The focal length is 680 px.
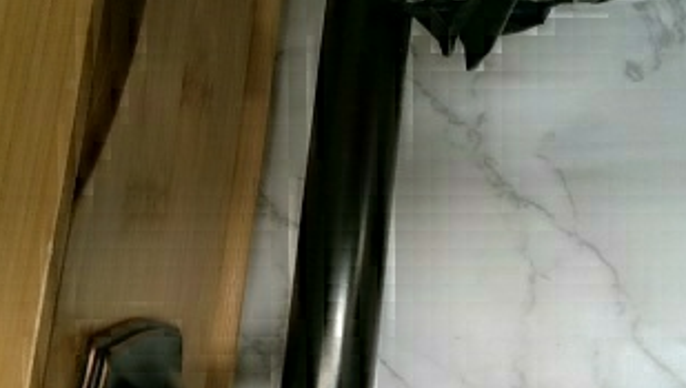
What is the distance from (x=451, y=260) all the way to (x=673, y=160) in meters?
0.079

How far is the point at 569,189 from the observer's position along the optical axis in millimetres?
232

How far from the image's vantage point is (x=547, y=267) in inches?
9.05

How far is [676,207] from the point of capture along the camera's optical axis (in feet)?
0.743

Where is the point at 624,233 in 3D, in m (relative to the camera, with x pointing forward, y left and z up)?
(0.228, -0.092, -0.013)

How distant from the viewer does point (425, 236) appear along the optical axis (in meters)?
0.236

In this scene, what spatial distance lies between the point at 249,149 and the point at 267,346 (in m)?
0.068

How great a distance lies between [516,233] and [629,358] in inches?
2.04

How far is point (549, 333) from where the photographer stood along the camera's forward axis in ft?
0.746

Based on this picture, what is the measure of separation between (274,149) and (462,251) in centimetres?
7.5

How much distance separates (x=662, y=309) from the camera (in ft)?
0.734

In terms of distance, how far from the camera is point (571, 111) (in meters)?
0.234

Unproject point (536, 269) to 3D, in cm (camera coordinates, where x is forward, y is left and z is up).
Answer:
(23.0, -6.4, -2.5)

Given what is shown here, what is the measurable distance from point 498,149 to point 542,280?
0.046 meters

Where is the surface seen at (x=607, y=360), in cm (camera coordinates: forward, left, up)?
(22.4, -8.4, -5.3)

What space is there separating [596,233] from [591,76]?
0.175ft

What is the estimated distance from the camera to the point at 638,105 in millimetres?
231

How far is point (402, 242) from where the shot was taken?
0.778 feet
